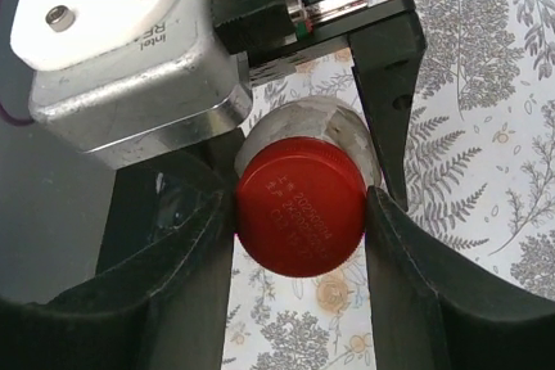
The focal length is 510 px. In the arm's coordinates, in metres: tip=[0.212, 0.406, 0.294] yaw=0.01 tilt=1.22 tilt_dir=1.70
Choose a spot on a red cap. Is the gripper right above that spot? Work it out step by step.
Red cap: at (301, 190)
Where the gripper would land: (301, 200)
Offset right in the picture ≈ 0.005 m
Offset up in the picture ≈ -0.001 m
Picture right, in the arm's axes = (cos(yaw), sin(yaw)) = (cos(0.01), sin(0.01)) = (1.000, 0.010)
Picture up, in the arm's axes = (-sin(yaw), cos(yaw)) = (-0.010, 1.000)
Move = offset right × picture right + offset up × picture up = 0.005 × (1.000, 0.010) + (-0.001) × (-0.010, 1.000) = (0.005, -0.001) m
Target = tip + move = (0.212, 0.406) + (0.005, -0.001) = (0.217, 0.405) m
Distance to move = √(0.005² + (-0.001)²) = 0.005 m
Lined up (within 0.02 m)? 0.005 < 0.02, so yes
